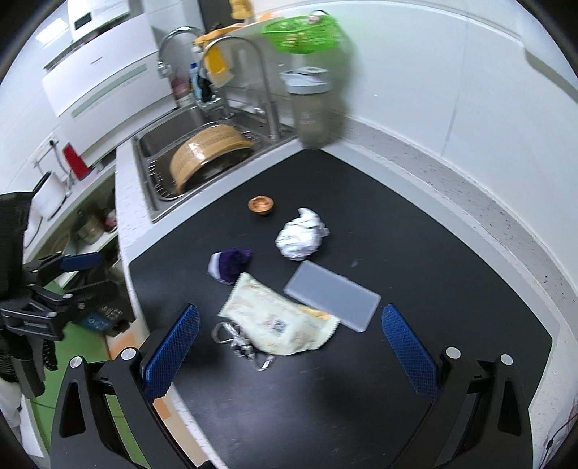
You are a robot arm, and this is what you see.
1. Measure how far the grey shaker bottle at (312, 112) and the grey flat plastic case at (332, 296) are from each other.
1: 336 millimetres
2: 689 millimetres
1
2. Measure how far the crumpled white paper ball at (300, 234) and the flat cream snack wrapper at (278, 321) are from each other.
1: 105 millimetres
2: 58 millimetres
1
3. Measure how far the point at (338, 273) and the silvery strip at (234, 339) are from each other.
1: 73 millimetres
2: 646 millimetres
3: 151 millimetres
4: 312 millimetres
3
4. Measure how far the point at (209, 290) and the purple-and-white wrapper at (229, 265) are from each other.
1: 149 millimetres
2: 252 millimetres
3: 88 millimetres
4: 52 millimetres
4
